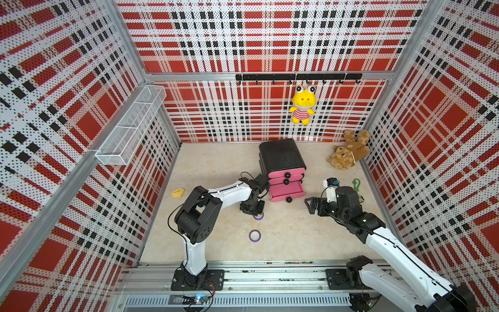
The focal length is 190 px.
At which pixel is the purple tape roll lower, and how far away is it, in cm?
(255, 235), 86.6 cm
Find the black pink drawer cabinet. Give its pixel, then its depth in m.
(283, 164), 0.924 m
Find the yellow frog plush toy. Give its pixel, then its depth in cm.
(303, 101), 93.7 cm
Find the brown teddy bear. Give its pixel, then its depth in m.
(342, 157), 1.044 m
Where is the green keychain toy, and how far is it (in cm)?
(356, 182), 104.6 cm
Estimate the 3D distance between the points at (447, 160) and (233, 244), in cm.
88.7
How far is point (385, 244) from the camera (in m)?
0.504
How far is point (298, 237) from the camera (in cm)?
87.0
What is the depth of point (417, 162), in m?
0.816
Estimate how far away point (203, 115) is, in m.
1.139
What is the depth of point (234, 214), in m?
0.929
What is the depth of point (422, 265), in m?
0.451
